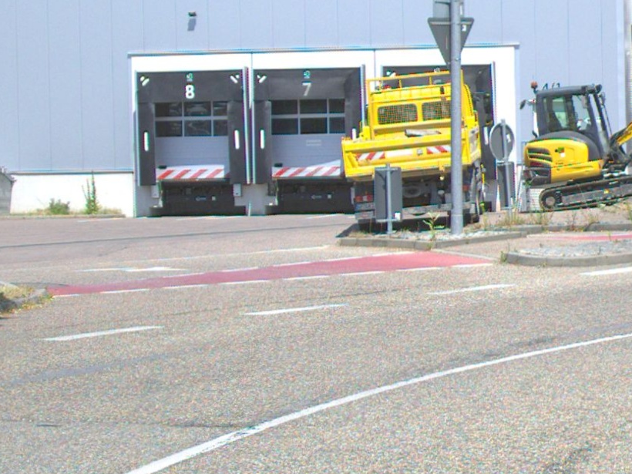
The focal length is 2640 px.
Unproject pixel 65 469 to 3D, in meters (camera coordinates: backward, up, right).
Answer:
(-12.53, -1.09, -1.18)

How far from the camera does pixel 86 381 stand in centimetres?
1668

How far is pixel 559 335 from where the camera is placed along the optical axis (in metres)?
20.1

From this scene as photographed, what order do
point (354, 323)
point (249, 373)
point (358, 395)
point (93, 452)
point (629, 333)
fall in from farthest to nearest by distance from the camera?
point (354, 323), point (629, 333), point (249, 373), point (358, 395), point (93, 452)

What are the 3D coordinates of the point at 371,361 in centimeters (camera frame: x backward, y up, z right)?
(-1801, -85, 38)

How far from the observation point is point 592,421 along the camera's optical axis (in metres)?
14.2

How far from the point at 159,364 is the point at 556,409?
3.91 m

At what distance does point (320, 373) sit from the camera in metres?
17.3

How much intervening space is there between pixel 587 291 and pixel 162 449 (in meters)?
12.3

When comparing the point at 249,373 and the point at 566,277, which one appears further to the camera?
the point at 566,277

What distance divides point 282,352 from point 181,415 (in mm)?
3874

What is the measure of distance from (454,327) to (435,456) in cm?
808

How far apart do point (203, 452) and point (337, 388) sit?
3.17 meters

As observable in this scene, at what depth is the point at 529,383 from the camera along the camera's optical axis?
16486 mm

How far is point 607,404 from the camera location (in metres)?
15.1

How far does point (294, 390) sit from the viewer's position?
16.1 metres

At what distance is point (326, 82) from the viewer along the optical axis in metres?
80.0

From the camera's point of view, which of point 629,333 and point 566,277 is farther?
point 566,277

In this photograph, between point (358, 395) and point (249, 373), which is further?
point (249, 373)

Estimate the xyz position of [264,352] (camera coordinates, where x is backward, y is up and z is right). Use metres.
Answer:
(-18.60, -0.81, -0.36)

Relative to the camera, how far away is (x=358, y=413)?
14.8 metres

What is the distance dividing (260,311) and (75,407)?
7669 millimetres

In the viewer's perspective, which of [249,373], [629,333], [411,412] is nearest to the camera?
[411,412]
